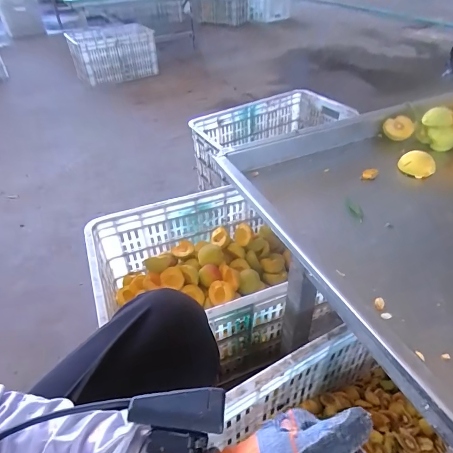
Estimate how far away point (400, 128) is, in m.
0.771
